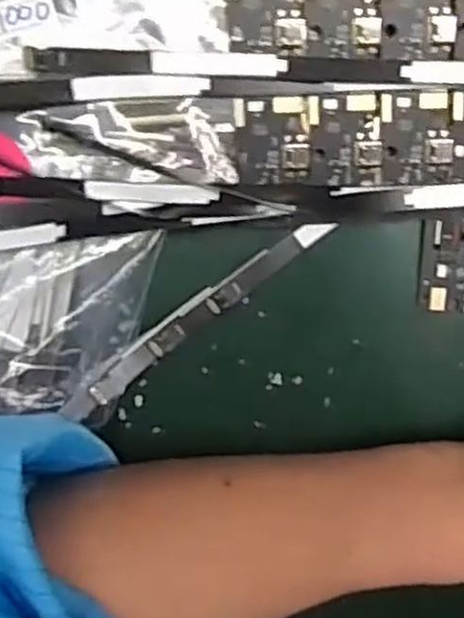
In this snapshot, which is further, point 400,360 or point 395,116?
point 400,360

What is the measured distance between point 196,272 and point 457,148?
9.2 cm

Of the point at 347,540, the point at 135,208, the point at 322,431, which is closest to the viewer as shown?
the point at 347,540

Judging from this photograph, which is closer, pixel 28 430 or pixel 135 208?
pixel 28 430

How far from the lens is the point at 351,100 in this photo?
215mm

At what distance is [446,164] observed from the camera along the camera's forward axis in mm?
220

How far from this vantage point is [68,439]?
21.3 cm

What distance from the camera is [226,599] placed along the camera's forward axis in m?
0.210

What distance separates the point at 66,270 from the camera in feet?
0.773

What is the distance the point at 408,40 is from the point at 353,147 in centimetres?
3.6

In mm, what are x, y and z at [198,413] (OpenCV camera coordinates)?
(-10, 35, 249)

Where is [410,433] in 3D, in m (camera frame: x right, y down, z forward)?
(0.063, 0.044, 0.247)

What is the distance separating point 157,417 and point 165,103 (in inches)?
4.02

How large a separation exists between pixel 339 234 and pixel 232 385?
0.062m

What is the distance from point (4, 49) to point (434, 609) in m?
0.295

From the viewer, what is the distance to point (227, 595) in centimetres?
21.0

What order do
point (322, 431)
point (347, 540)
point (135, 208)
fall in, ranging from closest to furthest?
point (347, 540), point (135, 208), point (322, 431)

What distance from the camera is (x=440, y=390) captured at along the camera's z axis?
242 millimetres

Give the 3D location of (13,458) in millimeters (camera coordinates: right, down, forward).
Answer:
(-51, 36, 186)

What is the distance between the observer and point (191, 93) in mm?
214

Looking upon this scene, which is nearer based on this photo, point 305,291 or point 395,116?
point 395,116

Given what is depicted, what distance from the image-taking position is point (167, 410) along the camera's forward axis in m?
0.250

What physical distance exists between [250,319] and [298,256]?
0.086 feet
